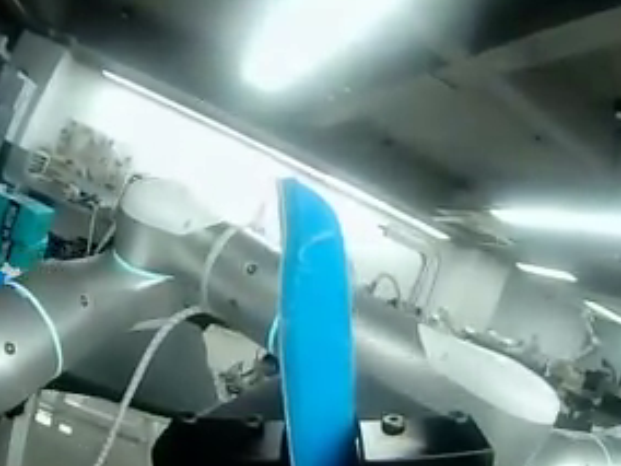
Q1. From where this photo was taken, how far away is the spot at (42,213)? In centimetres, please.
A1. ~174.8cm

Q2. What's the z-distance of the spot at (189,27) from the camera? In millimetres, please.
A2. ~4403mm

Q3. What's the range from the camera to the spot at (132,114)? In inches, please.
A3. ~205.8in

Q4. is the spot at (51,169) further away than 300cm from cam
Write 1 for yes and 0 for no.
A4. 1

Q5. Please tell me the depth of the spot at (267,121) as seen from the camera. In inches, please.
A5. ~207.9in

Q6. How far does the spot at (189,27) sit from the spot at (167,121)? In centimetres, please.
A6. ~130.6cm

